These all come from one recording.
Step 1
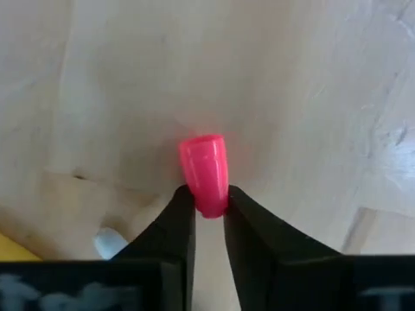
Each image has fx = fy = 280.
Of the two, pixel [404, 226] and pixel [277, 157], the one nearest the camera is pixel [277, 157].
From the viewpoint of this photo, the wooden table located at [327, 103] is 4in away.
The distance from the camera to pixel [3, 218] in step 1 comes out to 4in.
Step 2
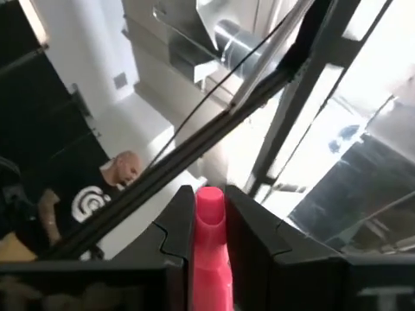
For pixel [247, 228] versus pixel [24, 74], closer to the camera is pixel [247, 228].
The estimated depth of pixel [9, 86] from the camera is 76in.
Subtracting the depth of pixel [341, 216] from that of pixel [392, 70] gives -47in.
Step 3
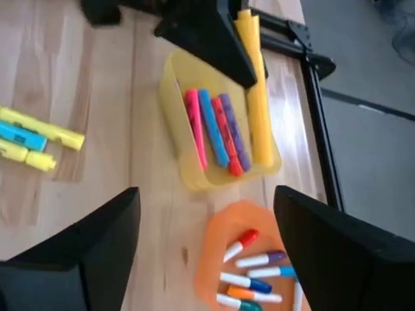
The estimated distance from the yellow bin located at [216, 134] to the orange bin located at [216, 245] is 6in.
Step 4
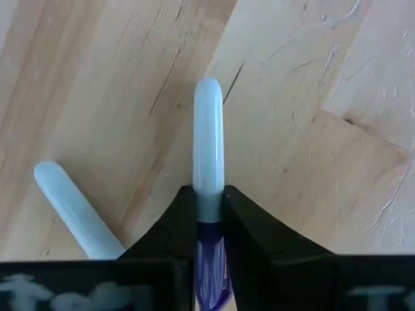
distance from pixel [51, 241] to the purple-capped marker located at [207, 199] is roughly 2in
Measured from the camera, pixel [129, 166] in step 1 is 4in away.
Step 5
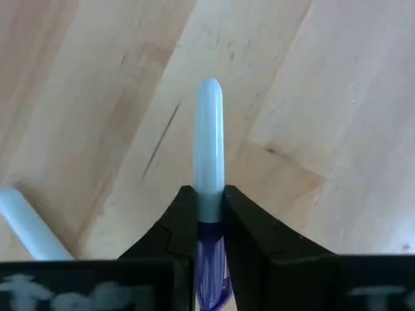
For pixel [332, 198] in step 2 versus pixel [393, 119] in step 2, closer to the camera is pixel [393, 119] in step 2.
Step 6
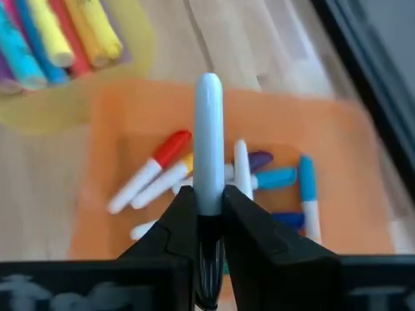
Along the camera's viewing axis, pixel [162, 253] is 2in out.
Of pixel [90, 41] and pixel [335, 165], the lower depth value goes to pixel [90, 41].
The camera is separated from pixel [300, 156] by 10in.
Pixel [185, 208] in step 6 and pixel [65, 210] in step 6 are 6in apart.
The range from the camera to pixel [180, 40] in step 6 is 11in.
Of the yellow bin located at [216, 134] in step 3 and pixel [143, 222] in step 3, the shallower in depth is pixel [143, 222] in step 3.
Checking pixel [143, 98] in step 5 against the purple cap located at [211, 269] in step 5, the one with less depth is the purple cap located at [211, 269] in step 5.
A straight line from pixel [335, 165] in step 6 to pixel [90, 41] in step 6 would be 10in long.
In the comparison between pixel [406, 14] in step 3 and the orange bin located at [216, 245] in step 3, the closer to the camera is the orange bin located at [216, 245] in step 3.
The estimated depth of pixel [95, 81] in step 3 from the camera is 14in.
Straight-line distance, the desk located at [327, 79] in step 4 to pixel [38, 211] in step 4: 4in.
